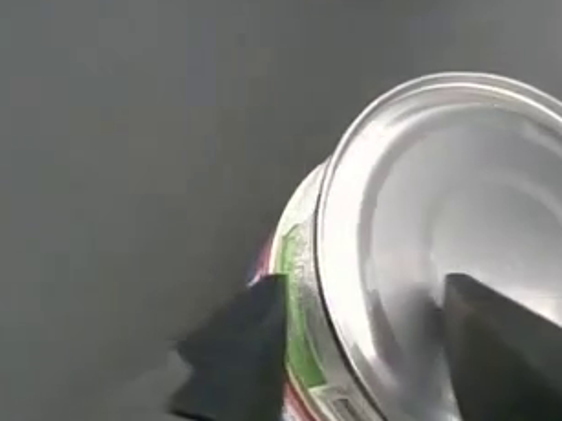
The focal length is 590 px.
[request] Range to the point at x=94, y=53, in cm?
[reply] That's 18.1cm.
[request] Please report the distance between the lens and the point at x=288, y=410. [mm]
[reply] That's 125mm.
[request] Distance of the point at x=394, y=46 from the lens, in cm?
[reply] It's about 21.6cm away.
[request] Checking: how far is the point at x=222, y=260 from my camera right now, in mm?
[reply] Maybe 170mm.
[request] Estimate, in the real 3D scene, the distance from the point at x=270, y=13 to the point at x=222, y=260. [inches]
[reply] About 3.6in, straight-line.
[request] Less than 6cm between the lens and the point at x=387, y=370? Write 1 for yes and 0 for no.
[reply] 0
